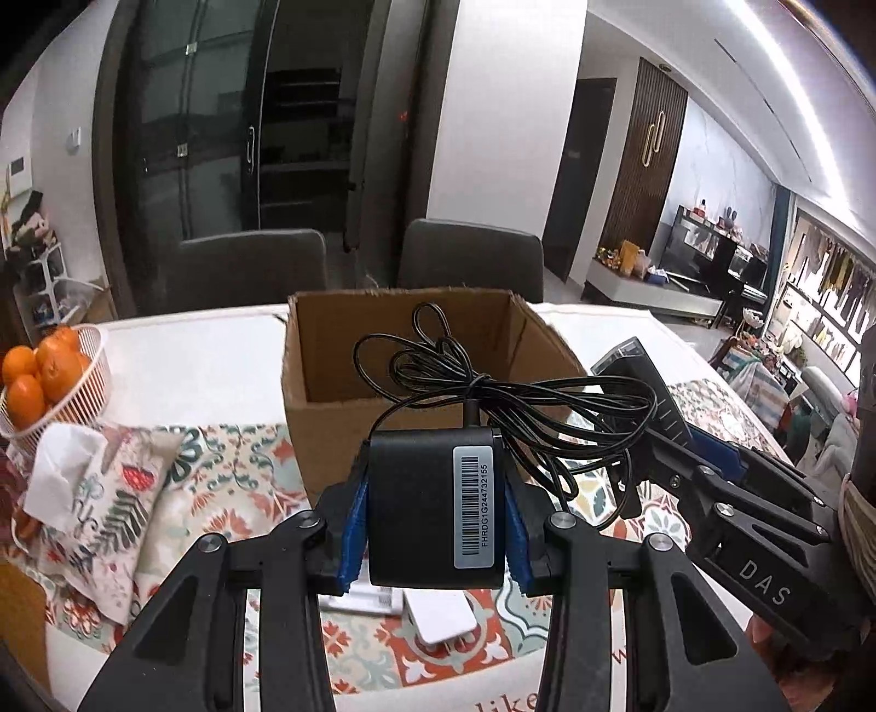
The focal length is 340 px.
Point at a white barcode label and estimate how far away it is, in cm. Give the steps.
Pixel: (472, 460)
Edges: (454, 507), (494, 507)
Size in pixels = 494 - 454 = 40 px
Real size ≈ 1.2 cm
Depth = focal length · real size / size in pixels = 340 · 1.2 / 40 = 10.2 cm
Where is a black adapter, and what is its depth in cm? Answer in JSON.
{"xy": [436, 485], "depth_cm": 9.5}
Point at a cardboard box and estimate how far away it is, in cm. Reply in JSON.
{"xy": [333, 411], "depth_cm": 19.5}
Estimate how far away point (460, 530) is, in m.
0.091
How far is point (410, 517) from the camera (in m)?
0.093
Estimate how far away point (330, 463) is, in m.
0.228
